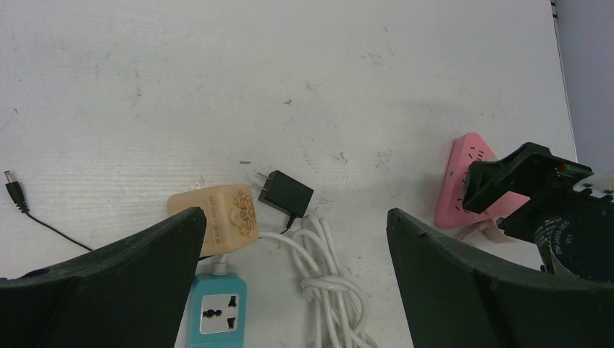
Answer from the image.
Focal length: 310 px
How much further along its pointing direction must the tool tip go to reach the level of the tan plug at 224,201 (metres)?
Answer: 0.065m
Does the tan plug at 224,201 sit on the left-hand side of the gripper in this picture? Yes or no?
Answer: yes
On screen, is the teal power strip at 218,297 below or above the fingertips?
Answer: below
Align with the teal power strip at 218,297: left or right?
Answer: left
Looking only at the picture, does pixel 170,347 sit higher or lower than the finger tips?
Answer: lower
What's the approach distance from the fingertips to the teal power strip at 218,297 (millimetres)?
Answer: 15mm
